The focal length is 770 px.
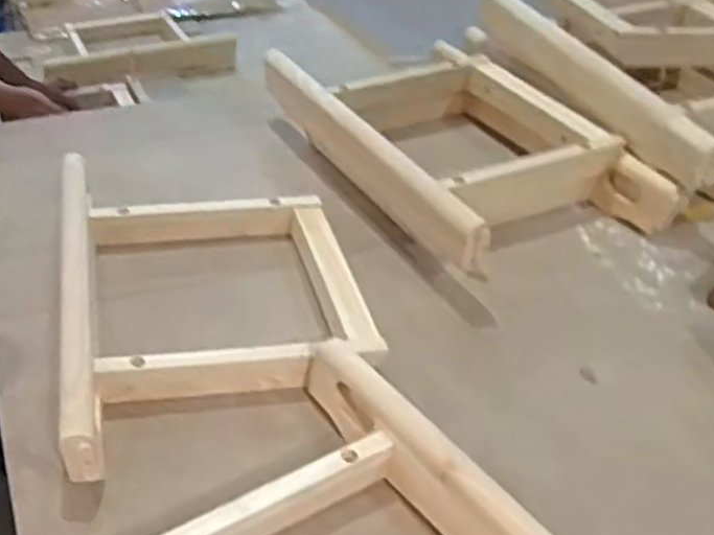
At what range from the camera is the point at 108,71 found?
173.7cm

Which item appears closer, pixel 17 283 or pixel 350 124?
pixel 17 283

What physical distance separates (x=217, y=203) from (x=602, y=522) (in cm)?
55.6

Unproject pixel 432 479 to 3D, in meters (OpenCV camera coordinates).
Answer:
(0.057, 0.176, 0.660)

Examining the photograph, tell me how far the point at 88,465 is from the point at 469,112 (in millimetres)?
907

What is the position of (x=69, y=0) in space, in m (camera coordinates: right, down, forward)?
(-0.873, -0.812, 2.257)

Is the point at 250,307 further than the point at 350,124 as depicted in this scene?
No

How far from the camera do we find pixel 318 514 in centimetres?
67.1

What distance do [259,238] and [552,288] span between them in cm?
35.1

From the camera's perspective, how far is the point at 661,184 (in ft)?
3.560

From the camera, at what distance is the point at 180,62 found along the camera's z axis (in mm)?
1853

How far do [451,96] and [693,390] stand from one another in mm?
603

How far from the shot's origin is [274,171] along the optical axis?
1113 millimetres

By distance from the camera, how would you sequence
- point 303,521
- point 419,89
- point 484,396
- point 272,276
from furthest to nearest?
1. point 419,89
2. point 272,276
3. point 484,396
4. point 303,521

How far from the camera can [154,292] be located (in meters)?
0.864

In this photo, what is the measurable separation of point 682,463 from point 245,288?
46.8 cm

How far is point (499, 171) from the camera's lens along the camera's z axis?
102.1 centimetres

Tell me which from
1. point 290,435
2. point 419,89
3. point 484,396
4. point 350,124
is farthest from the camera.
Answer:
point 419,89

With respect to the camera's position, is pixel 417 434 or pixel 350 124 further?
pixel 350 124

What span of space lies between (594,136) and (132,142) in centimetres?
70.0

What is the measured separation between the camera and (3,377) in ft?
2.420

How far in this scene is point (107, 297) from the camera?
32.64 inches

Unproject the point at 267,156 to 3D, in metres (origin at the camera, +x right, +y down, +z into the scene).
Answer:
(-0.136, -0.160, 1.129)
